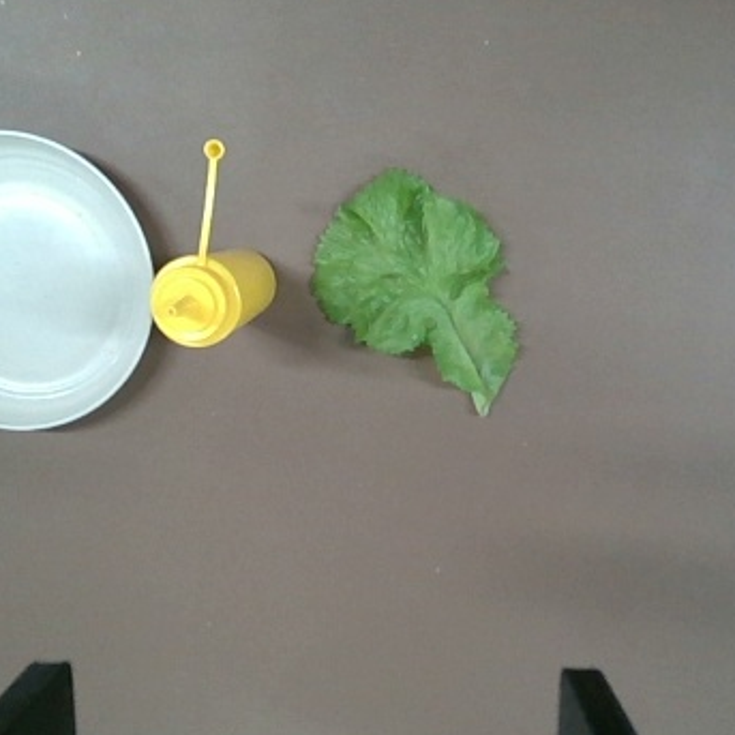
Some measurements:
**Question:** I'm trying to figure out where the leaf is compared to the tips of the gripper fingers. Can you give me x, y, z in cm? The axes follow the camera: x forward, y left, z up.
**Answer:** (38.3, -3.1, 14.3)

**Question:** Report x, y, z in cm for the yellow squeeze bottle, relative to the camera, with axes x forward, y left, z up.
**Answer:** (41.5, 8.5, 4.5)

